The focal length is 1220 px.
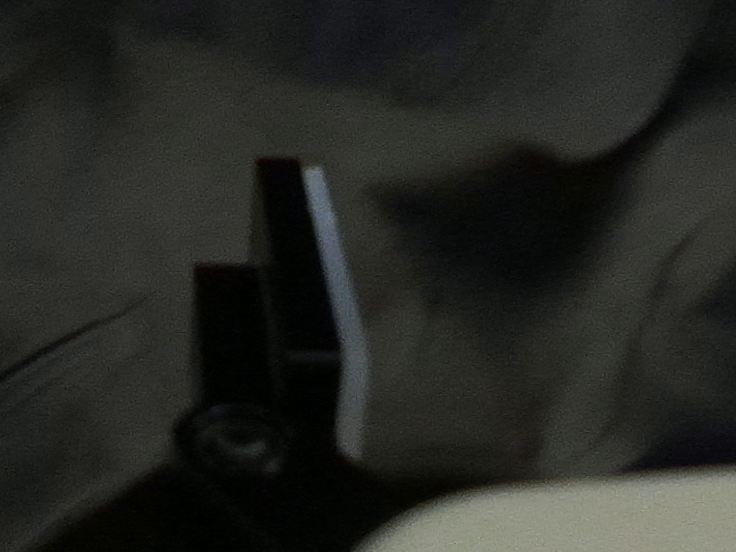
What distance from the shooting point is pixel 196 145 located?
0.596ft

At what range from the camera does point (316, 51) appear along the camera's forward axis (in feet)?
0.561

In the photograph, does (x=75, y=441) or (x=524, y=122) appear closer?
(x=524, y=122)

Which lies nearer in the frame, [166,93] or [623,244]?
[166,93]

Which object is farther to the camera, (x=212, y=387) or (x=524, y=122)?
(x=524, y=122)

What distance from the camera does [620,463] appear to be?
222mm

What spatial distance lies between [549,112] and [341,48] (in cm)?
3.2

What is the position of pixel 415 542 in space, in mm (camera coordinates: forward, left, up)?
(78, -3, -16)

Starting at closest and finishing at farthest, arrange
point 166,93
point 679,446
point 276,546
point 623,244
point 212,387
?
point 276,546 < point 212,387 < point 166,93 < point 623,244 < point 679,446

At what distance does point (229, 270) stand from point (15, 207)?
0.058m

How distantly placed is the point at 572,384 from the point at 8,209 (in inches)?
3.74

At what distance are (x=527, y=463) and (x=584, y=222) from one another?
0.048 metres

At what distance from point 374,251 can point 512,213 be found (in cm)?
2.3

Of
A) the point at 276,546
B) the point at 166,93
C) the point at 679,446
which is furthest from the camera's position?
the point at 679,446

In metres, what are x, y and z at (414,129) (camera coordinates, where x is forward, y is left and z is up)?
(0.184, -0.006, 0.022)

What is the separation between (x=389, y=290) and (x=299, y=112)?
0.042 metres

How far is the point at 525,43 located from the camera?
0.175 m

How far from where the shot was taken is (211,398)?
0.111 m

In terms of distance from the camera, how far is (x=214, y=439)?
0.103 m

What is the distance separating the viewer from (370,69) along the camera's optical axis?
6.81 inches

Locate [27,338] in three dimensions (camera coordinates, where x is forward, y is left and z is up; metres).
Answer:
(0.198, 0.056, -0.010)

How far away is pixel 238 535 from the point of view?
0.314ft

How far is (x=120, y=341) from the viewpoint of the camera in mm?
210
